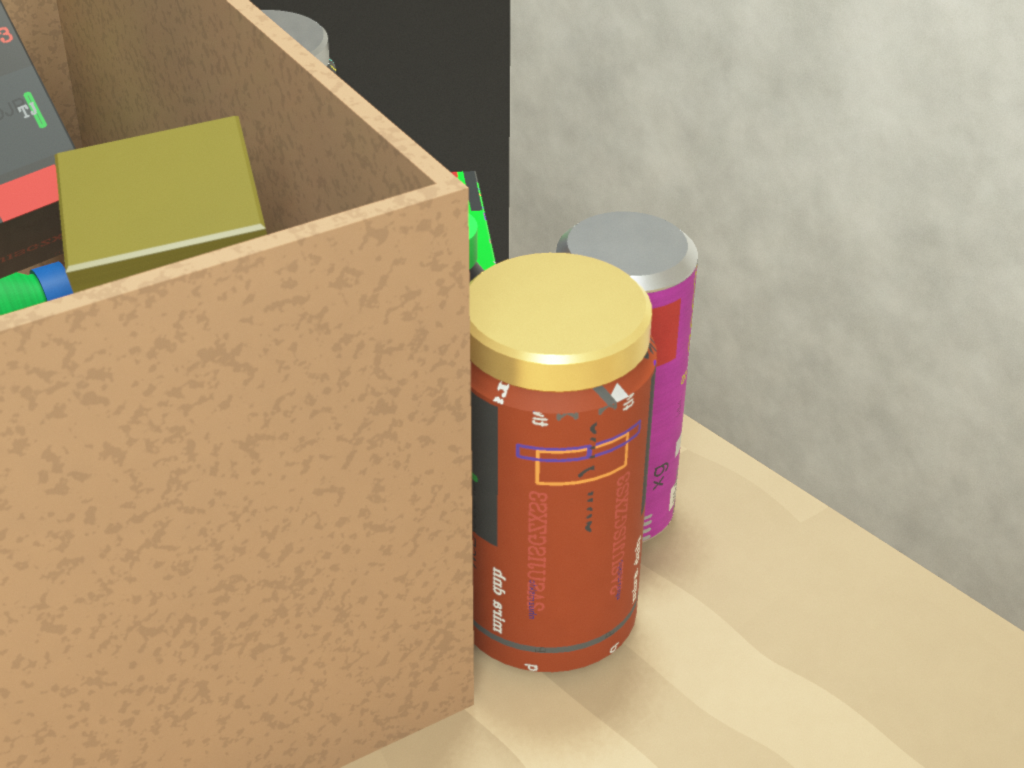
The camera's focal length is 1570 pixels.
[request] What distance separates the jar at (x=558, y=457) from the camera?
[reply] 52 cm.
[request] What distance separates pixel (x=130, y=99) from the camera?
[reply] 69 cm.
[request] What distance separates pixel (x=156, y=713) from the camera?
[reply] 49 cm.
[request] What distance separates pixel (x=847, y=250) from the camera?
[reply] 105 cm.
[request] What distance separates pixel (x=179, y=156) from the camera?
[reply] 48 cm.
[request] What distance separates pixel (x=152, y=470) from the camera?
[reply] 44 cm.
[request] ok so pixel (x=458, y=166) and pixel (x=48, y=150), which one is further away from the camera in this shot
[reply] Pixel (x=458, y=166).
